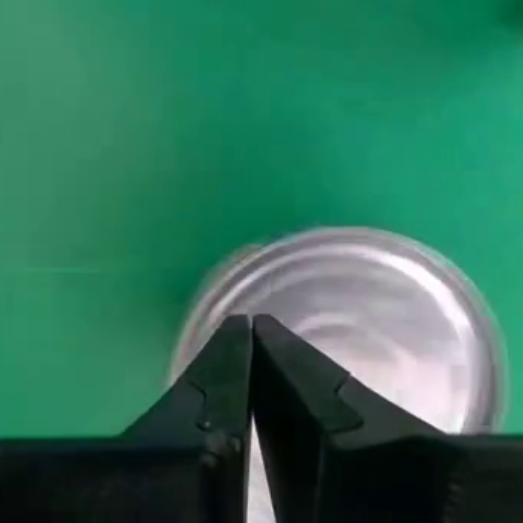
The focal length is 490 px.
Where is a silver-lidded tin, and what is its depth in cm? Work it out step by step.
Location: (380, 318)
Endpoints: (203, 290), (501, 348)
Span in the image = sqrt((501 - 203)**2 + (348 - 290)**2) = 304 px
Actual span ~ 9.7 cm
Distance from the camera = focal length * actual span / span in the image = 490 * 9.7 / 304 = 15.6 cm
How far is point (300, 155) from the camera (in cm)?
14.7
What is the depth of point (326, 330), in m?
0.152
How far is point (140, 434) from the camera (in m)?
0.055
